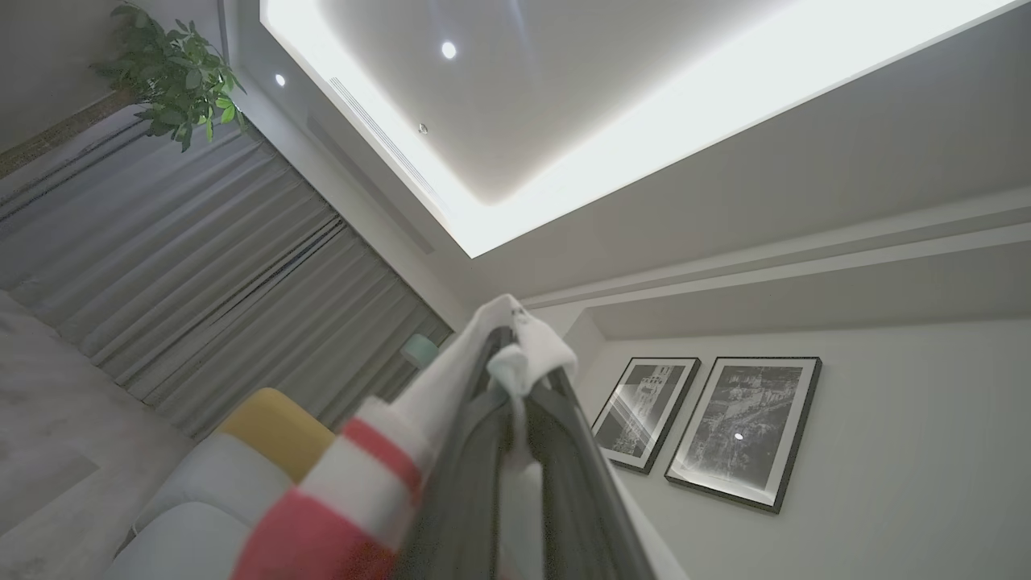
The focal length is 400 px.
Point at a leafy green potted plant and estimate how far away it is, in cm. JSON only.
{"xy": [174, 68], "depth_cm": 225.0}
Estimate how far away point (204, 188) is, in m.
3.053
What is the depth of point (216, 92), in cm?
253.3
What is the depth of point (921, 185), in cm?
122.9
